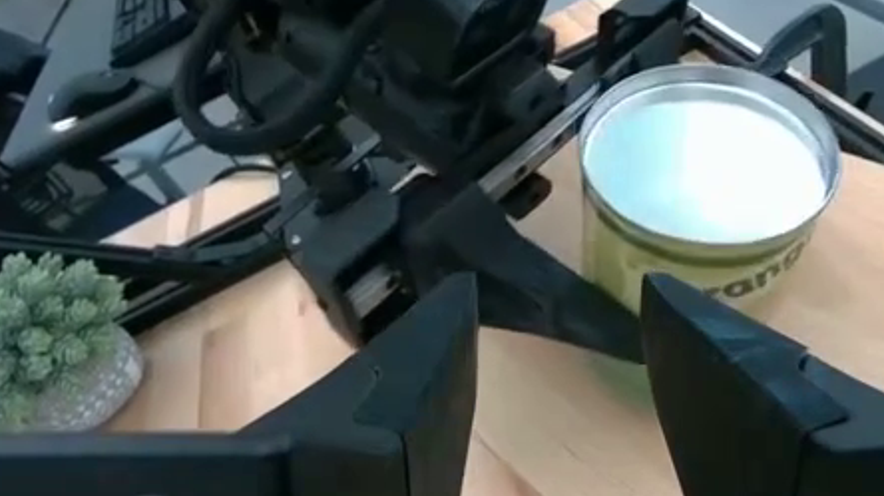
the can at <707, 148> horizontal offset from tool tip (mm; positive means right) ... +48
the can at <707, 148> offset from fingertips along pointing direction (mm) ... 87
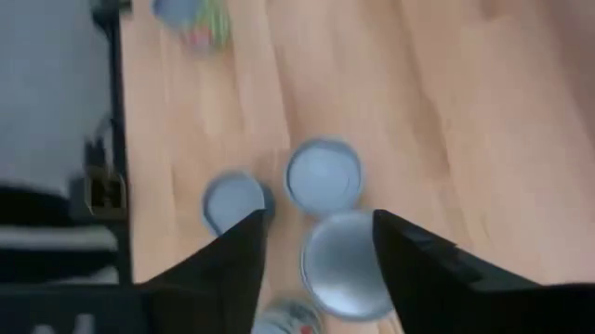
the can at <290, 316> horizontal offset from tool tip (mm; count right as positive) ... -15
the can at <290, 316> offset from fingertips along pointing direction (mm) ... 80
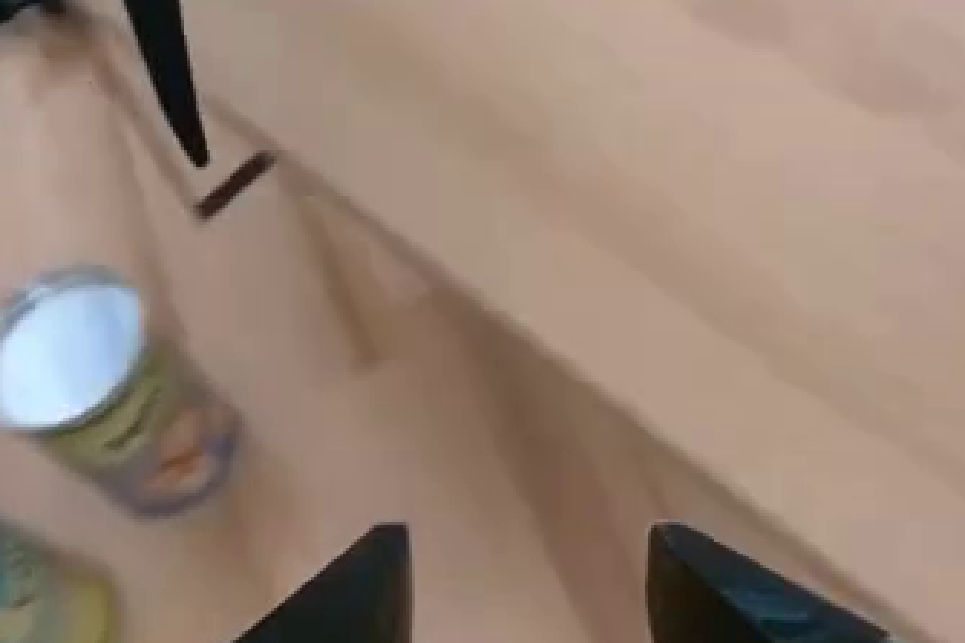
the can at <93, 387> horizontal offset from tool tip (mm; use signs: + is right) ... -140
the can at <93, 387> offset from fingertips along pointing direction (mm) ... 216
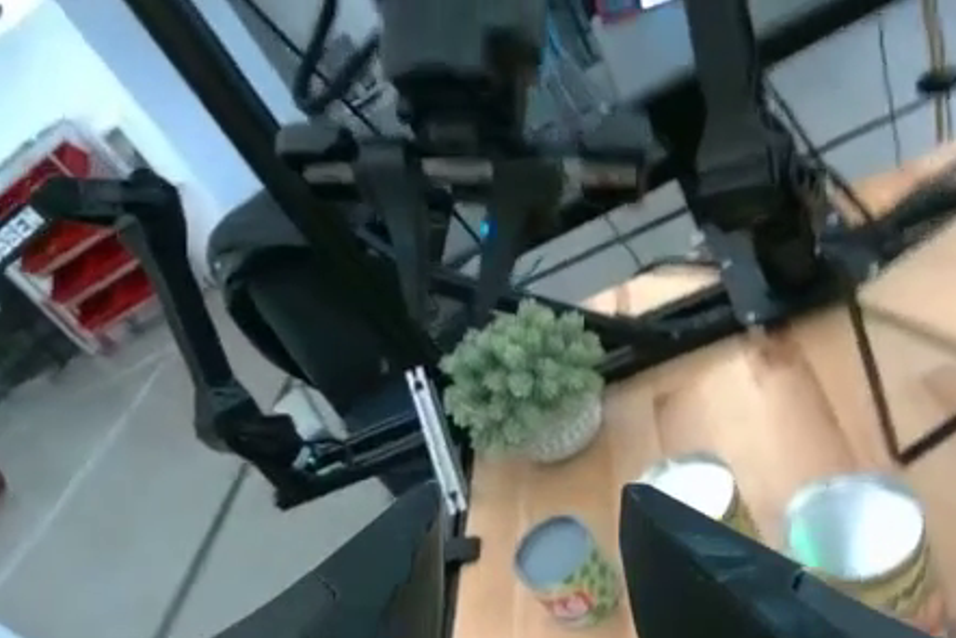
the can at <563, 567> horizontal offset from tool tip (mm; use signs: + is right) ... +51
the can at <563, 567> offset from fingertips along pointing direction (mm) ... 330
